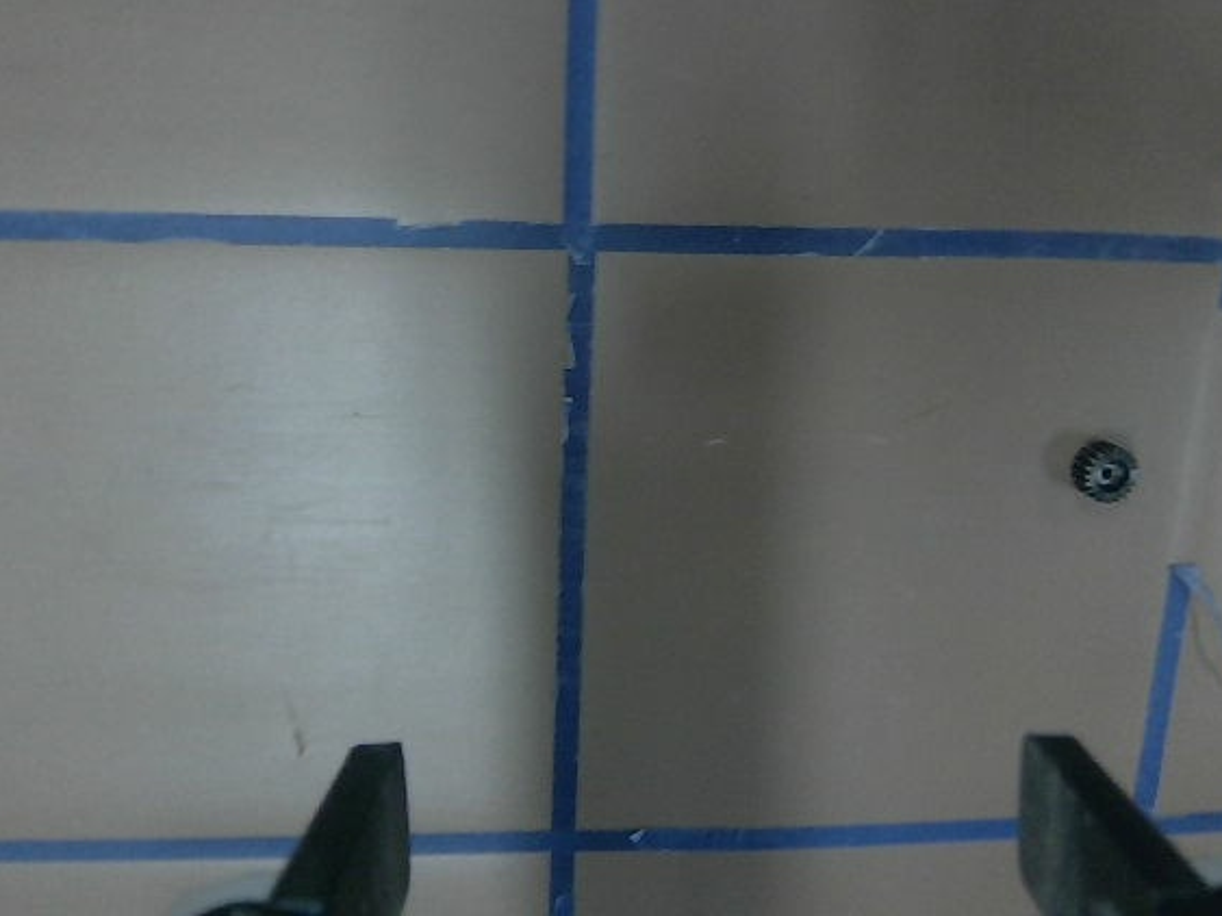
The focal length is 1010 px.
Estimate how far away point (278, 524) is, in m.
0.369
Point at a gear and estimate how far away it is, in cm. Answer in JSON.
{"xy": [1103, 465], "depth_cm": 38.0}
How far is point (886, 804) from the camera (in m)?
0.413
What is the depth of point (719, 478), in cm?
37.6
